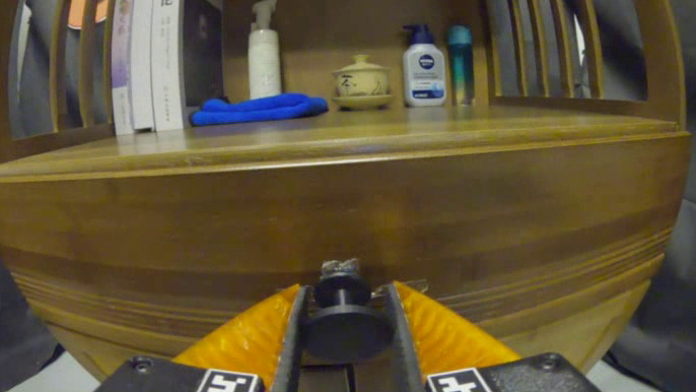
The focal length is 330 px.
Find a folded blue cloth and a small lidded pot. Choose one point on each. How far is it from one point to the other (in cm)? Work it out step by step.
Folded blue cloth: at (259, 110), depth ≈ 33.3 cm
Small lidded pot: at (361, 80), depth ≈ 39.9 cm
Difference in the image plane ≈ 12.3 cm
Depth difference = 39.9 - 33.3 = 6.6 cm
Total distance = sqrt(difference in the image plane^2 + depth difference^2) = sqrt(12.3^2 + 6.6^2) = 14.0 cm
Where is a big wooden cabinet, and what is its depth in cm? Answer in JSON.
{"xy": [343, 214], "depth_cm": 13.4}
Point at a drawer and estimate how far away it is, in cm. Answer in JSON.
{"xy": [200, 246], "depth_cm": 13.2}
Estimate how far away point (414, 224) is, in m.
0.14
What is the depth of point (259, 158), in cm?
13.3
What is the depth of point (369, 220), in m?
0.14
